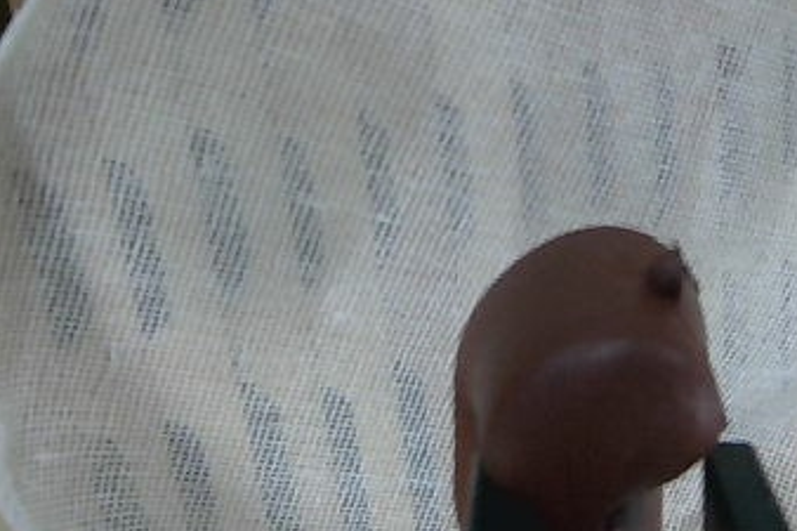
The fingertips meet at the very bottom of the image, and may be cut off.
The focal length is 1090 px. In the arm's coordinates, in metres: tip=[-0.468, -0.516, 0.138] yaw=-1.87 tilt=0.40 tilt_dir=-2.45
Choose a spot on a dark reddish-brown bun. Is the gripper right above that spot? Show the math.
Dark reddish-brown bun: pixel (585, 383)
Going straight down, the gripper lands at: (616, 518)
Error right in the picture ≈ -0.013 m
Error up in the picture ≈ 0.036 m
Picture right, in the arm's axes = (cos(yaw), sin(yaw)) = (cos(-1.87), sin(-1.87)) = (-0.295, -0.956)
Picture up, in the arm's axes = (-sin(yaw), cos(yaw)) = (0.956, -0.295)
Move = error right · picture right + error up · picture up = -0.013 · (-0.295, -0.956) + 0.036 · (0.956, -0.295) = (0.038, 0.002) m
Target = tip + move = (-0.468, -0.516) + (0.038, 0.002) = (-0.430, -0.514) m
Distance to move = √(0.038² + 0.002²) = 0.038 m
Lined up (within 0.02 m)? 0.038 ≥ 0.02, so no
